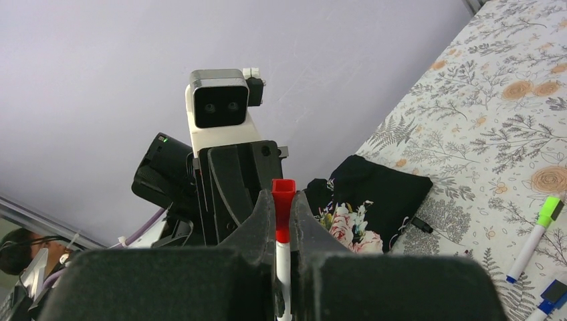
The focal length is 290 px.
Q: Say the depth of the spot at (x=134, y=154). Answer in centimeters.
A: 62.4 centimeters
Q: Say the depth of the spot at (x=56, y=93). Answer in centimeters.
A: 55.7 centimeters
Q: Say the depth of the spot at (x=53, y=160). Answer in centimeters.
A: 59.1 centimeters
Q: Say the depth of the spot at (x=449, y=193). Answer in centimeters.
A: 43.7 centimeters
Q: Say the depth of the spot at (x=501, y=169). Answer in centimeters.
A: 39.8 centimeters
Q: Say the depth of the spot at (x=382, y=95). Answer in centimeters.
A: 73.1 centimeters
